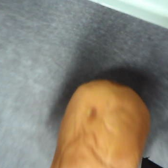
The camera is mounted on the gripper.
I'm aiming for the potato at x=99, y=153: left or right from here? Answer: right
